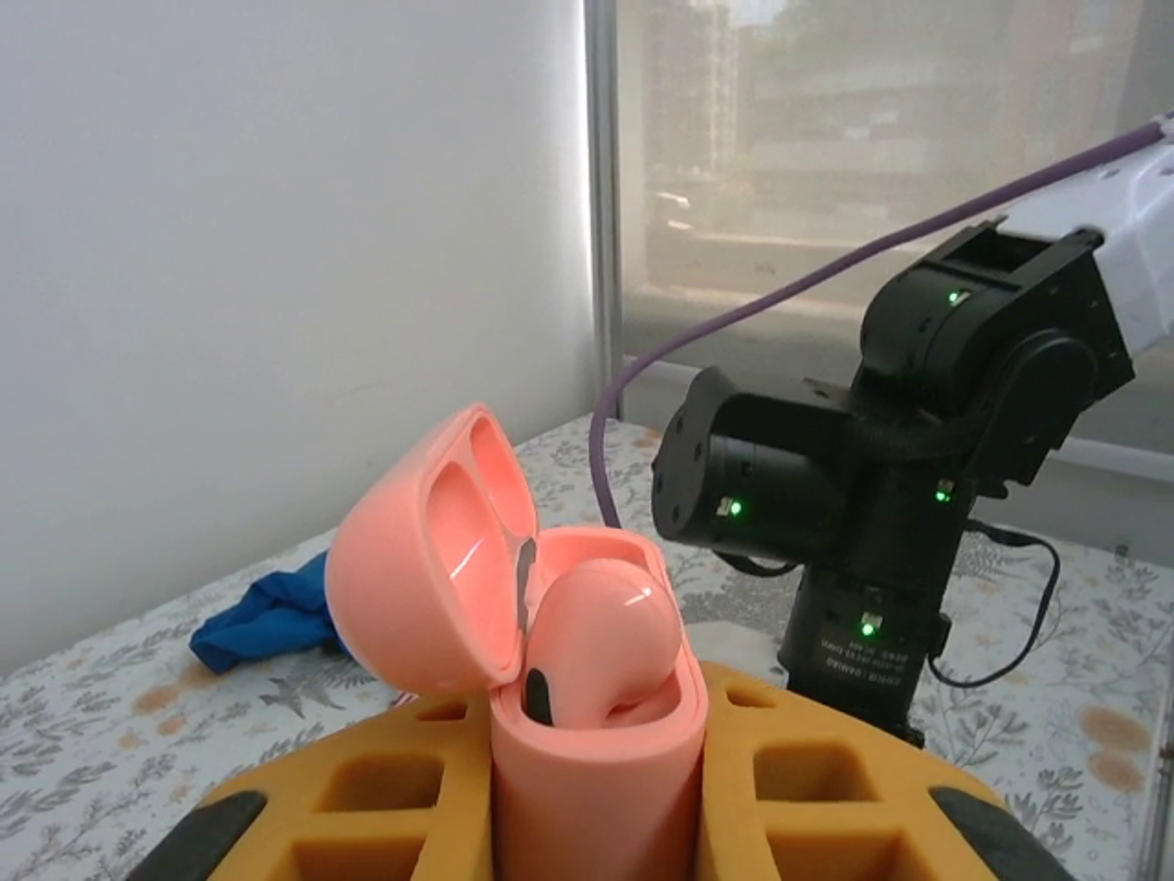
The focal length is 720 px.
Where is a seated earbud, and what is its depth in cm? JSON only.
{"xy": [606, 634], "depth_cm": 7.0}
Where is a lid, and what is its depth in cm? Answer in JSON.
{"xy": [430, 558], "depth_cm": 6.2}
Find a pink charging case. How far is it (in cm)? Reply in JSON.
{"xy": [617, 788], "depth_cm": 6.3}
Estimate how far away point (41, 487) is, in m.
0.60
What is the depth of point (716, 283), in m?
0.98
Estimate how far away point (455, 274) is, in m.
0.88
